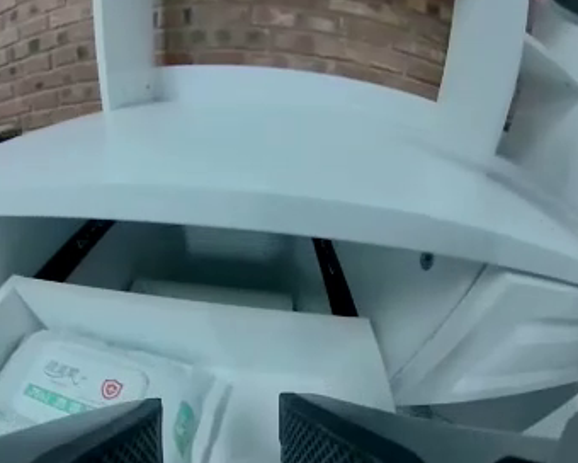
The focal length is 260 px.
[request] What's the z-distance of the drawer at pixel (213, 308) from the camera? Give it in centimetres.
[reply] 20.8 cm
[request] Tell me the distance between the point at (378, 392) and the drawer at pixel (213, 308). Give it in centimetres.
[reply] 15.1 cm
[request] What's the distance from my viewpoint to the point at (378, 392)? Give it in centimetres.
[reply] 17.7 cm
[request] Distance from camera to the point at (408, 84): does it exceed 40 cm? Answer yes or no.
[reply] Yes
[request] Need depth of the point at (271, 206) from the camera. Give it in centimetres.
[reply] 9.6 cm
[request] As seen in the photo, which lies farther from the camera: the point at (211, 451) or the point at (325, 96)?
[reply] The point at (325, 96)
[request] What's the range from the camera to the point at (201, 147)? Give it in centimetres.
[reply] 14.6 cm
